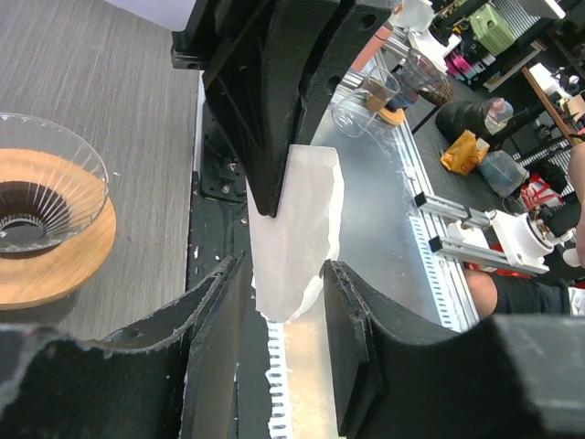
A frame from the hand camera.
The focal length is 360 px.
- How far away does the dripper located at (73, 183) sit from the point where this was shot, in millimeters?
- The depth is 250 millimetres.
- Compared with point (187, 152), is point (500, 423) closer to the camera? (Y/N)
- Y
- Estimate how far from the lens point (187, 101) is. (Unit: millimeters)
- Roughly 588 millimetres.
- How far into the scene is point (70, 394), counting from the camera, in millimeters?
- Around 36 millimetres.
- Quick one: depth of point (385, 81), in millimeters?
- Estimated at 742 millimetres.
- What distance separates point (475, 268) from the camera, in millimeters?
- Maybe 856 millimetres.
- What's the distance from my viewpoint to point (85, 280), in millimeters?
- Looks like 248 millimetres.
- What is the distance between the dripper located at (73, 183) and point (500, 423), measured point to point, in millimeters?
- Around 281 millimetres.
